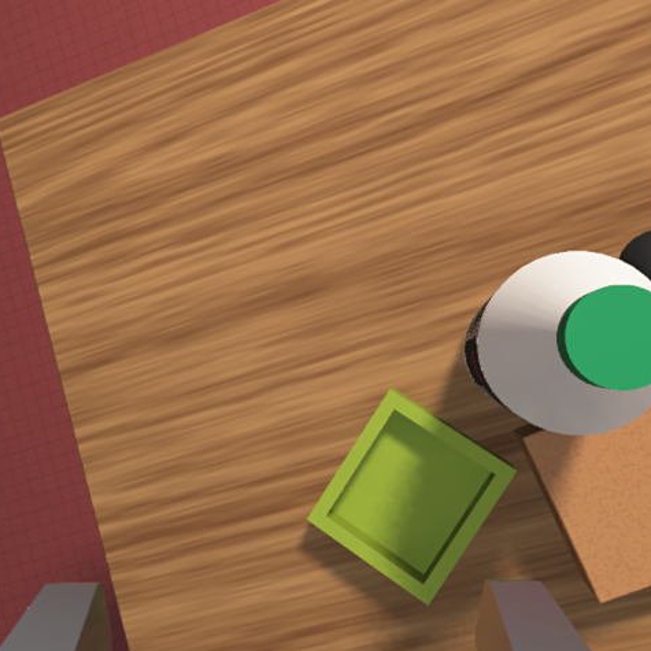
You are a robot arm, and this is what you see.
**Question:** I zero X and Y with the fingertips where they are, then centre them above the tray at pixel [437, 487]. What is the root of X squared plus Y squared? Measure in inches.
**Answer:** About 1.5 inches.

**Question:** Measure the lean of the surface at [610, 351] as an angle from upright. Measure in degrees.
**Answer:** About 90 deg.

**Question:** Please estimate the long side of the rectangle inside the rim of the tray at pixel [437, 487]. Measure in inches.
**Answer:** About 2.8 inches.

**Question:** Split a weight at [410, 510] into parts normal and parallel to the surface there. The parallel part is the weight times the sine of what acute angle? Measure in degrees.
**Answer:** About 0 deg.

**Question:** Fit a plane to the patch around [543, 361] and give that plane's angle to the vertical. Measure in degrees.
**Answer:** About 29 deg.

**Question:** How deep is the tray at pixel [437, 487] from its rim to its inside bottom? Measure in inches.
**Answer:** About 0.7 inches.

